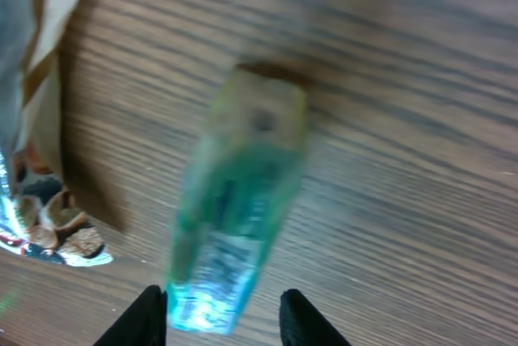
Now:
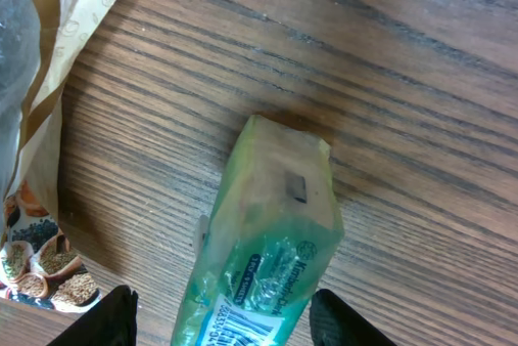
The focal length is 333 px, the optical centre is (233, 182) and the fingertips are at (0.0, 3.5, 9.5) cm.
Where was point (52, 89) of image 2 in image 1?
[47, 50]
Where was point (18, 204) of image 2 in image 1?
[25, 162]
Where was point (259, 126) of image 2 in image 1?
[237, 76]
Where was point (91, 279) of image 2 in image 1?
[96, 234]
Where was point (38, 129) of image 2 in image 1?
[37, 89]
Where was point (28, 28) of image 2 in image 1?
out of view
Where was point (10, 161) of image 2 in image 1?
[14, 118]
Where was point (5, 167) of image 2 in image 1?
[10, 124]
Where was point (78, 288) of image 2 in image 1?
[85, 241]
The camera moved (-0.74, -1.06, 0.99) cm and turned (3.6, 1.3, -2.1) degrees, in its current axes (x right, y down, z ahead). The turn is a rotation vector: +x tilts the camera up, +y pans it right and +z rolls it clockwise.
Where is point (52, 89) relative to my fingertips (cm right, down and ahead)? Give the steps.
In image 1: (47, 50)
Lens distortion: small
With the camera's turn undone = (47, 50) rotated by (-3.6, -1.3, 2.1) degrees = (46, 65)
Parallax in y = 65 − 89 = -24 px
Pixels from centre = 65 − 182 = -117 px
Depth = (focal length × move down − pixels from centre × move ahead) / parallax = (333 × (-1.06) − (-117) × 0.99) / (-24) = (-352.98 − (-115.83)) / (-24) = -237.15 / (-24) = 9.9 cm
Right of the camera = (x − centre x) × depth / focal length = (52 − 233) × 9.9 / 333 = -5.4 cm
Down from the camera = (y − centre y) × depth / focal length = (89 − 182) × 9.9 / 333 = -2.8 cm
Offset = (right, down, depth) − fingertips = (-5.4, -2.8, 9.9) − (0.0, 3.5, 9.5) = (-5.4, -6.3, 0.4) cm
Would the fingertips close on that exact spot? no
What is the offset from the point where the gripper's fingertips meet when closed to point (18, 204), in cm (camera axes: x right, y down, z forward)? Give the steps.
In image 1: (25, 162)
Lens distortion: small
With the camera's turn undone = (25, 162) rotated by (-3.6, -1.3, 2.1) degrees = (15, 175)
Parallax in y = 175 − 204 = -29 px
Pixels from centre = 175 − 182 = -7 px
Depth = (focal length × move down − pixels from centre × move ahead) / parallax = (333 × (-1.06) − (-7) × 0.99) / (-29) = (-352.98 − (-6.93)) / (-29) = -346.05 / (-29) = 11.9 cm
Right of the camera = (x − centre x) × depth / focal length = (18 − 233) × 11.9 / 333 = -7.7 cm
Down from the camera = (y − centre y) × depth / focal length = (204 − 182) × 11.9 / 333 = 0.8 cm
Offset = (right, down, depth) − fingertips = (-7.7, 0.8, 11.9) − (0.0, 3.5, 9.5) = (-7.7, -2.7, 2.4) cm
Would the fingertips close on that exact spot? no
